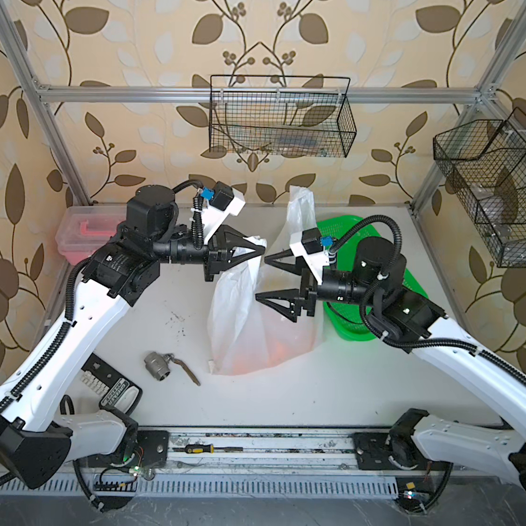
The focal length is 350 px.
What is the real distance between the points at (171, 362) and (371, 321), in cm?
53.1
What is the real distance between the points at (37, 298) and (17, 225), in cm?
22.6
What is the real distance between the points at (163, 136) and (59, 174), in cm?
37.1
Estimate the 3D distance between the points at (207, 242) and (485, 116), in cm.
86.6
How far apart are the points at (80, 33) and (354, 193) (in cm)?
95.9
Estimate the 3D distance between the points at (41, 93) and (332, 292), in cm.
91.1
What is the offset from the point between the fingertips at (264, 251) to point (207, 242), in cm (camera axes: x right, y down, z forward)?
-9.3, -1.5, -4.2
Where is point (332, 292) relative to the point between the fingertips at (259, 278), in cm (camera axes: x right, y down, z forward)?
11.6, 1.7, -5.7
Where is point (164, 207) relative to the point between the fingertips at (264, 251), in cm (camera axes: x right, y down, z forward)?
-14.9, -6.3, -9.3
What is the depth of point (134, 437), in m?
0.67
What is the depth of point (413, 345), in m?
0.50
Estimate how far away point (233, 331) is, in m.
0.68
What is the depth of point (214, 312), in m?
0.70
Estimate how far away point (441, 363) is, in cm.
48.8
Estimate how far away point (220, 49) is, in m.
0.87
